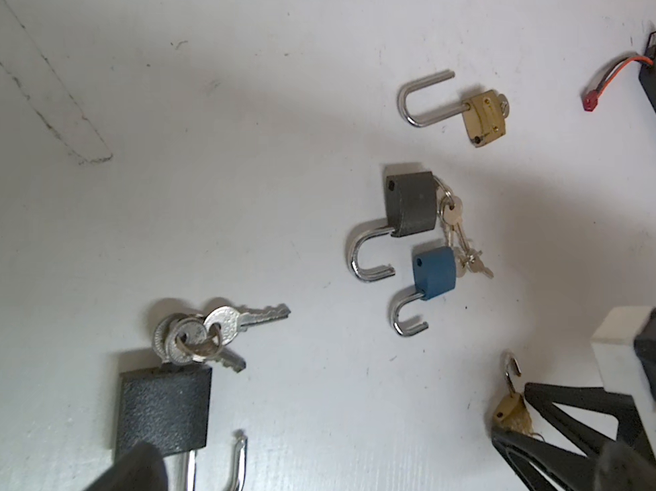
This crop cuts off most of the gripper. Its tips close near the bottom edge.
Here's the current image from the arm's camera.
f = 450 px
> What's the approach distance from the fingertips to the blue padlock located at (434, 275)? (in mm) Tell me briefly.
Around 150 mm to go.
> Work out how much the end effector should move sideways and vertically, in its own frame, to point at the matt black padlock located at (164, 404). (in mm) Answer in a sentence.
To center the matt black padlock located at (164, 404) on the tool axis, the gripper moves 79 mm left and 44 mm down.
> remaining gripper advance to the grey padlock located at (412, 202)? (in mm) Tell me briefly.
158 mm more.
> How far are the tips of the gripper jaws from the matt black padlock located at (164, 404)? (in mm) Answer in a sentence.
The fingertips are 107 mm from the matt black padlock located at (164, 404).
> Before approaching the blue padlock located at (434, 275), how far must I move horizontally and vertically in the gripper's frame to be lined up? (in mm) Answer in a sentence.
Aligning the claw with the blue padlock located at (434, 275) in the gripper's frame takes 31 mm right and 55 mm down.
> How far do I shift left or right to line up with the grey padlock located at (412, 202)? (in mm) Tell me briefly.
Should be 18 mm right.
